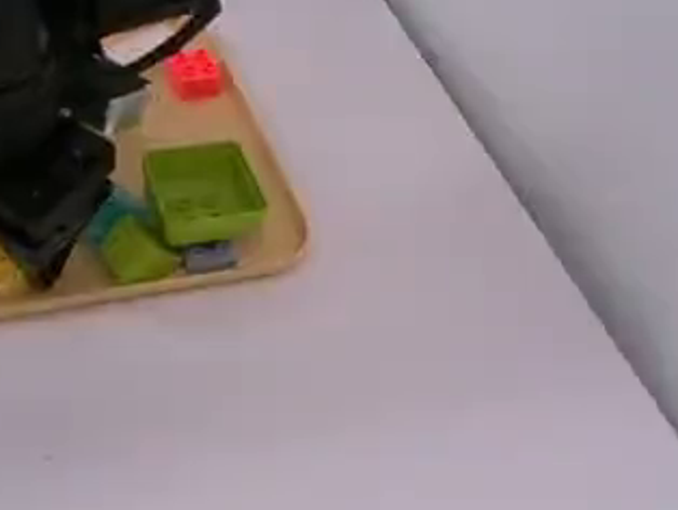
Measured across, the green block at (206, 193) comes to 6.4 centimeters.
